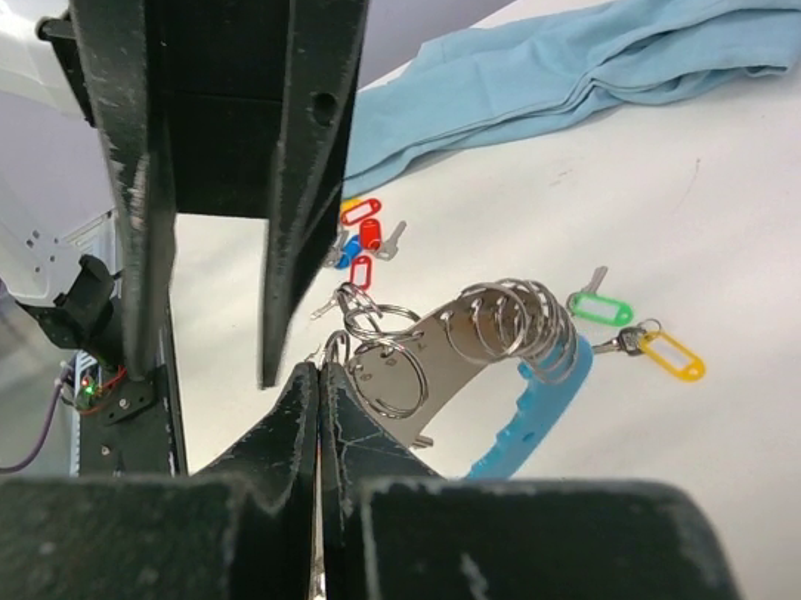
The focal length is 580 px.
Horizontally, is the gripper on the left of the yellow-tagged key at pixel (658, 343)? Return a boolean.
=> true
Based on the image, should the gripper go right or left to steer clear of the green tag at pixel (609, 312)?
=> left
